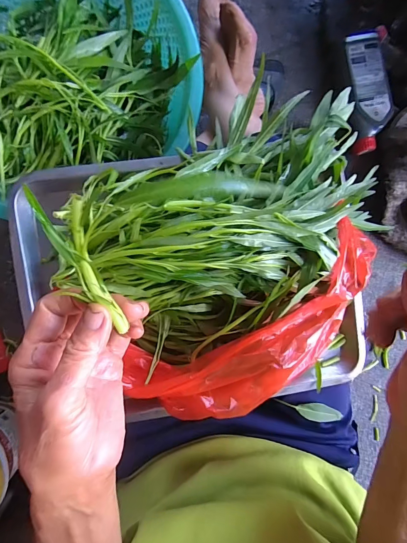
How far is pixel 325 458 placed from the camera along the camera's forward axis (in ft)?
1.225

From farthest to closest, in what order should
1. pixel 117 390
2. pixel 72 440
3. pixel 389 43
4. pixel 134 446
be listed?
pixel 389 43, pixel 134 446, pixel 117 390, pixel 72 440

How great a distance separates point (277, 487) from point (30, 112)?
508 millimetres

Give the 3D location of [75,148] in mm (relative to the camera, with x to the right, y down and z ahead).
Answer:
(-157, -151, 386)

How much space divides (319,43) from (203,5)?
0.295 meters

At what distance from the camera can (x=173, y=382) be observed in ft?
1.006

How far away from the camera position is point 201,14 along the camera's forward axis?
1.758 feet

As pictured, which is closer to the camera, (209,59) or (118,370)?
(118,370)

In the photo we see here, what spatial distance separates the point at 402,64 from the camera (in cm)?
64.6

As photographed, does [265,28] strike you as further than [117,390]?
Yes

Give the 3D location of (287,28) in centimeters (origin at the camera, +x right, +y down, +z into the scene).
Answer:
(18.5, -53.5, 69.4)

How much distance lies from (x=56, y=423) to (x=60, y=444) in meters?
0.013

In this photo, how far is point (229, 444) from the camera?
1.196ft

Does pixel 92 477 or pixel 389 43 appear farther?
pixel 389 43

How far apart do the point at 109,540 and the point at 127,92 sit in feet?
1.501

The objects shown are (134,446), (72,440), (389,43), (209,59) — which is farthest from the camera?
(389,43)

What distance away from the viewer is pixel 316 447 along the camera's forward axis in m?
0.375

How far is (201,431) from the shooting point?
1.237 ft

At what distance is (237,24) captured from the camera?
491mm

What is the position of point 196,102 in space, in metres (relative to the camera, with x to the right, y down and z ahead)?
(-0.009, -0.202, 0.376)

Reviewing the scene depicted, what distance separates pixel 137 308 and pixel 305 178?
22.7cm

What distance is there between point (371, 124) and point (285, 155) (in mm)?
440

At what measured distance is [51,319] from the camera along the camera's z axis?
0.664 ft
